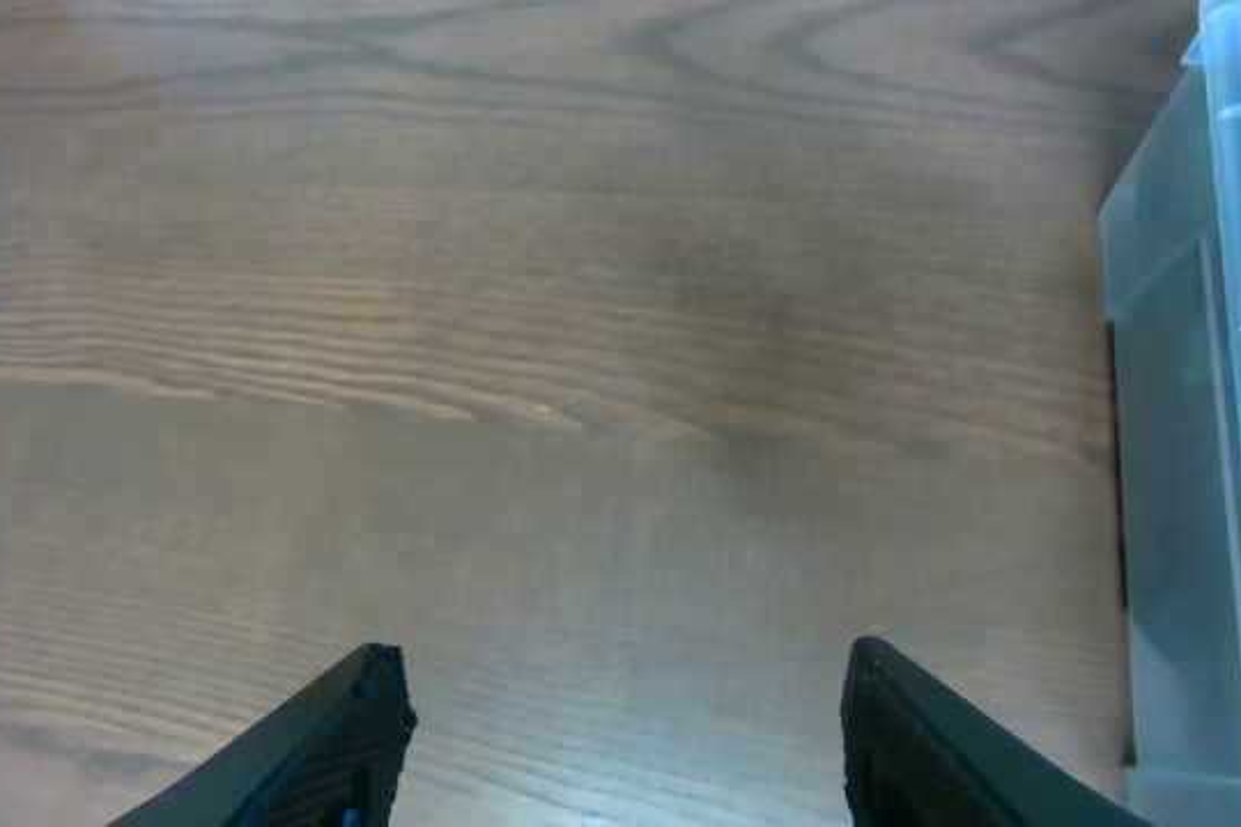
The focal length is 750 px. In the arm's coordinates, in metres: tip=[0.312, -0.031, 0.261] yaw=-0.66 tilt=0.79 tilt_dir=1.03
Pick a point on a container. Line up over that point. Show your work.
Container: at (1184, 460)
Going straight down, the gripper lands at: (672, 671)
Gap right in the image: about 0.194 m
Gap up in the image: about 0.075 m
Image right, in the arm's axes = (cos(yaw), sin(yaw)) = (cos(-0.66), sin(-0.66)) = (0.790, -0.613)
Image up, in the arm's axes = (-sin(yaw), cos(yaw)) = (0.613, 0.790)
Move = gap right * image right + gap up * image up = 0.194 * (0.790, -0.613) + 0.075 * (0.613, 0.790) = (0.199, -0.060) m
Goal = tip + move = (0.312, -0.031) + (0.199, -0.060) = (0.511, -0.091) m
Length of the move = sqrt(0.199^2 + (-0.060)^2) = 0.208 m
Lined up already (within 0.02 m)? 0.208 >= 0.02, so no
